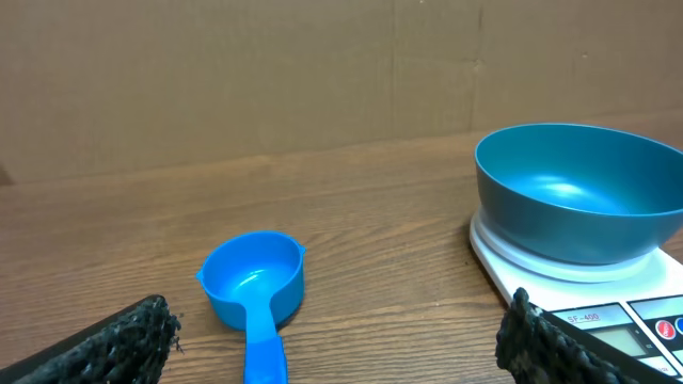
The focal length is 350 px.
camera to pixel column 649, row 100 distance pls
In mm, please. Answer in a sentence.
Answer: It's 644 mm away.
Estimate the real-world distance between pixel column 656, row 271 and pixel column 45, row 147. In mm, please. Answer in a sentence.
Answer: The distance is about 804 mm.
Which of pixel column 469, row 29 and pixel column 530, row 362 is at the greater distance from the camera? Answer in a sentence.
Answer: Pixel column 469, row 29 is the more distant one.
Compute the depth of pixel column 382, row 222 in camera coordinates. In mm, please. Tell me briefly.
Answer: Somewhere near 409 mm.
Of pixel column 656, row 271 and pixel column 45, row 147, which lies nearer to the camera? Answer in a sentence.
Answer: That's pixel column 656, row 271.
